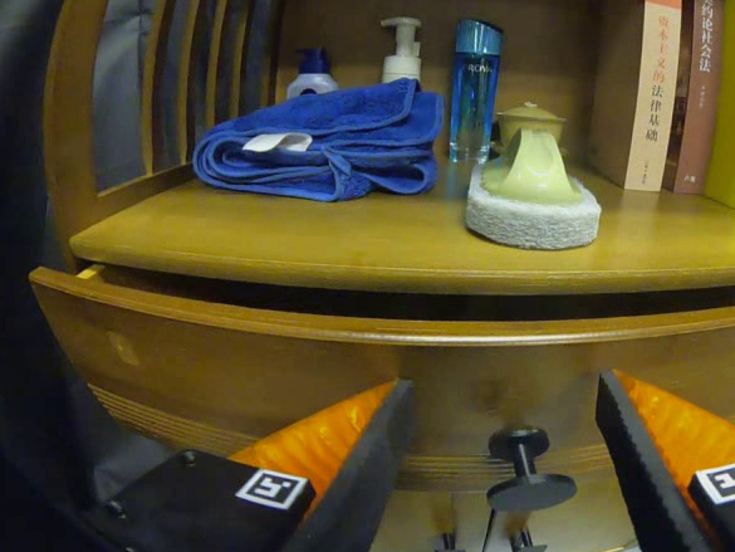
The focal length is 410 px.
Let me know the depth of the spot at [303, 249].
About 20.4 centimetres.
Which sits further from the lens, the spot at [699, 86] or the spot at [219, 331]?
The spot at [699, 86].
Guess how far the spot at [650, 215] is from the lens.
About 24.3 centimetres.
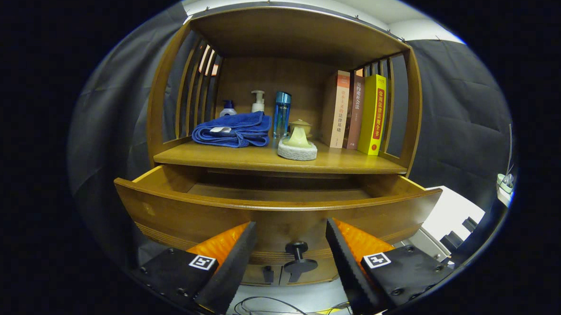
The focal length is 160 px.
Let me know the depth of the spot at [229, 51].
About 42.6 centimetres.
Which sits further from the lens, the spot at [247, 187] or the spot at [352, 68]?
The spot at [352, 68].
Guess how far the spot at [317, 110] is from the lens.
About 57.5 centimetres.
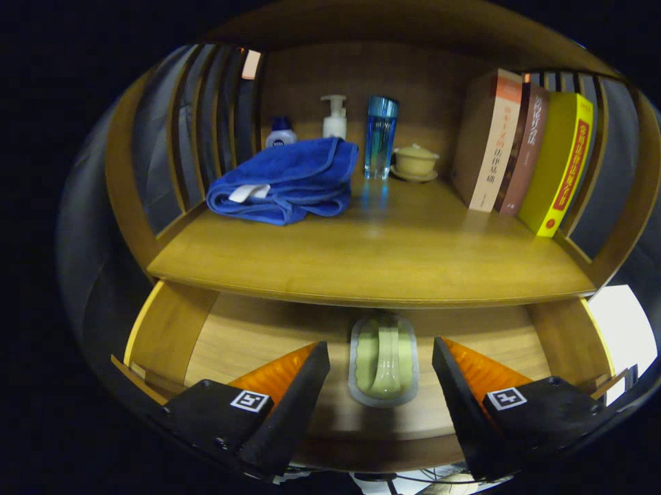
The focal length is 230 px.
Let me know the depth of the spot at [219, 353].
About 24.0 centimetres.
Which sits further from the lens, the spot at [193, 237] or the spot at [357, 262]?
The spot at [193, 237].
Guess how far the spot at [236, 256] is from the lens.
About 21.1 centimetres.
